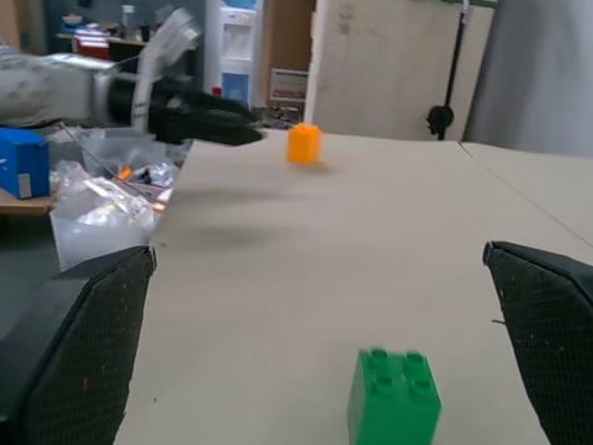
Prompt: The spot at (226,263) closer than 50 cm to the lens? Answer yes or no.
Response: Yes

